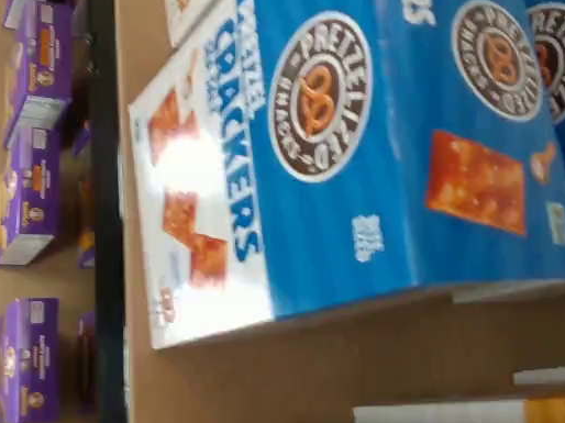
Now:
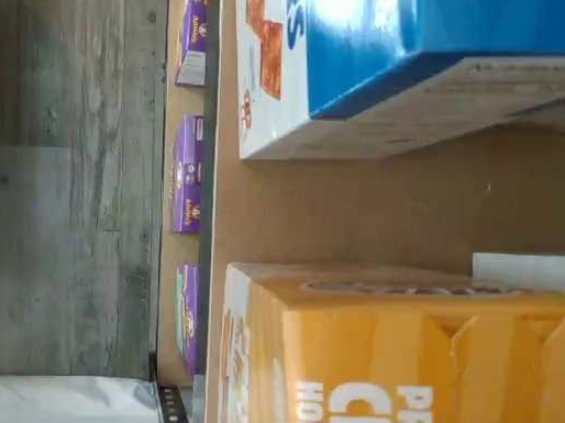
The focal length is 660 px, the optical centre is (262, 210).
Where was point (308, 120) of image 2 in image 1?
[270, 321]
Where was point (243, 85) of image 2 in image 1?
[159, 282]
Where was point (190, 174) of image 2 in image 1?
[26, 360]
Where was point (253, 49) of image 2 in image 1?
[177, 255]
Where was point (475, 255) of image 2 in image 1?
[355, 410]
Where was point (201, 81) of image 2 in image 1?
[23, 262]
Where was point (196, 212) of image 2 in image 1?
[33, 400]
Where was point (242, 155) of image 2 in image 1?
[156, 346]
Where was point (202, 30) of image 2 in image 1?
[34, 214]
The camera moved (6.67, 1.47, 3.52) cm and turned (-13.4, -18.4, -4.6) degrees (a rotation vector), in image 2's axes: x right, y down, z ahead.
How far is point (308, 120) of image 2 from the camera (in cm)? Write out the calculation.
Same point in image 1: (270, 321)
Lens distortion: small
Without the rotation = (270, 321) rotated by (13.4, 18.4, 4.6) degrees = (487, 175)
Parallax in x = 487 - 308 = 179 px
Pixels from centre = 487 - 262 = 225 px
Depth = (focal length * move right - pixels from centre * move ahead) / parallax = (660 * 6.67 - 225 * 3.52) / 179 = (4402.2 - 792) / 179 = 3610.2 / 179 = 20.2 cm
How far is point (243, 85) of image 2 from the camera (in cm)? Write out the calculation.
Same point in image 1: (159, 282)
Lens distortion: small
Without the rotation = (159, 282) rotated by (13.4, 18.4, 4.6) degrees = (374, 126)
Parallax in x = 374 - 243 = 131 px
Pixels from centre = 374 - 262 = 112 px
Depth = (focal length * move right - pixels from centre * move ahead) / parallax = (660 * 6.67 - 112 * 3.52) / 131 = (4402.2 - 394.24) / 131 = 4007.96 / 131 = 30.6 cm
